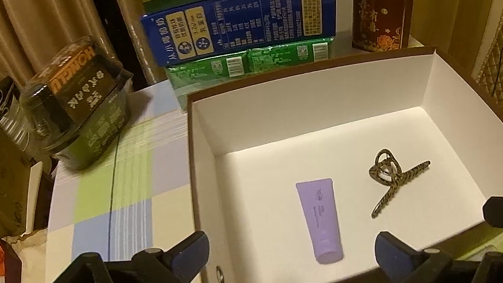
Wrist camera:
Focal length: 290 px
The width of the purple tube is 3.5 cm.
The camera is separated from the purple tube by 35.2 cm.
